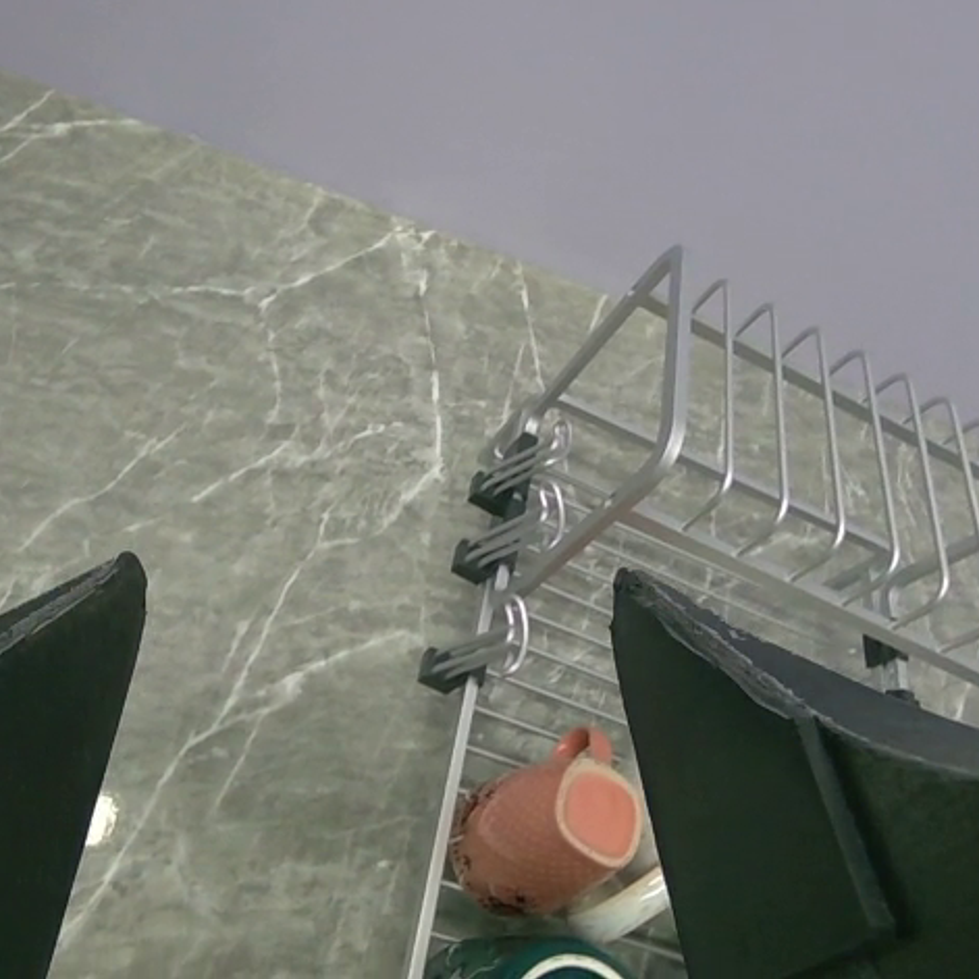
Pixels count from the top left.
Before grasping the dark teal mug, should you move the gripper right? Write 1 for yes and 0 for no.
1
